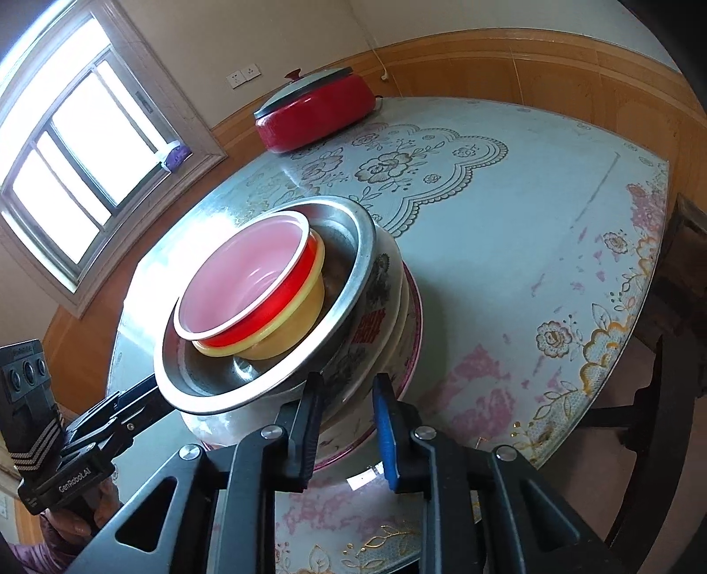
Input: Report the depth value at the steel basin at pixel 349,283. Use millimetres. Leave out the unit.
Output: 128
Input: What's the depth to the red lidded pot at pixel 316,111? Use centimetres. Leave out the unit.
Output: 50.0
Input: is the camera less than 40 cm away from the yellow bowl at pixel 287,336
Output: Yes.
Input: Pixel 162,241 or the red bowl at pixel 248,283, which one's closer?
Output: red bowl at pixel 248,283
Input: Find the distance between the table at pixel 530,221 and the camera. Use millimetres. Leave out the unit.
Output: 195
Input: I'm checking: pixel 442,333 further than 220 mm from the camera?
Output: No.
